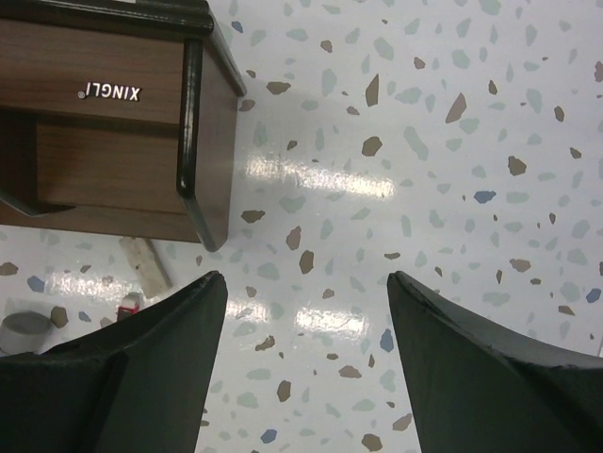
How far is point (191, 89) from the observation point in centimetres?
17.1

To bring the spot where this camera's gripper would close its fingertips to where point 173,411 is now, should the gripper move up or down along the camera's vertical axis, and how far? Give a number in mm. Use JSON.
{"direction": "down", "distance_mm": 27}

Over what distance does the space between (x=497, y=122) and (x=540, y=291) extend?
16.1 cm

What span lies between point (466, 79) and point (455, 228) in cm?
12.8

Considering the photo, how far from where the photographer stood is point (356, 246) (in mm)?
324

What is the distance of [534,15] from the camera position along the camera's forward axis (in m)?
0.312

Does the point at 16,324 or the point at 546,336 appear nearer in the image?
the point at 16,324

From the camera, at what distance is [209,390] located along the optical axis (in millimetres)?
329

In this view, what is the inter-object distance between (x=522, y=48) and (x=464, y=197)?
0.445 ft

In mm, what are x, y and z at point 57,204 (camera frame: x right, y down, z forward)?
(-152, -17, 221)

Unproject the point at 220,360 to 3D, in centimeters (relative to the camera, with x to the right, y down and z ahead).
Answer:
(-7.8, 11.3, 32.6)

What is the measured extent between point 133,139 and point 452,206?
25.7 centimetres

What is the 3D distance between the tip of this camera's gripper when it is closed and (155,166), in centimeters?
12.7

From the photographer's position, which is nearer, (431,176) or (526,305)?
(431,176)

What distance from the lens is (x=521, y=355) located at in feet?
0.209

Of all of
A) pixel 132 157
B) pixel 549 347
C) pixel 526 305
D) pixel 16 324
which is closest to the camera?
pixel 549 347

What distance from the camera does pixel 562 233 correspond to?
337mm

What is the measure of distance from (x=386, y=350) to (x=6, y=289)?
331 millimetres

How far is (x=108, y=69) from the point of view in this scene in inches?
6.75

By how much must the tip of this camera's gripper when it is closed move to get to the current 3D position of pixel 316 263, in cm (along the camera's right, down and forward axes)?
(0.8, 0.9, 17.3)

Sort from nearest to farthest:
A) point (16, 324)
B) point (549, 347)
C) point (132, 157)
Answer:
point (549, 347) < point (132, 157) < point (16, 324)

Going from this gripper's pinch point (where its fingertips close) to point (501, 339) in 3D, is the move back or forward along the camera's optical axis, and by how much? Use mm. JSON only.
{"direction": "back", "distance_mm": 71}

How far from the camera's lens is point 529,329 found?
0.345 meters

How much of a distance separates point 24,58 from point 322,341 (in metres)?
0.280

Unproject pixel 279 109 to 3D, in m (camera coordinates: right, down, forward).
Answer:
(-0.024, -0.101, 0.306)

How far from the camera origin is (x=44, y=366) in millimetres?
48
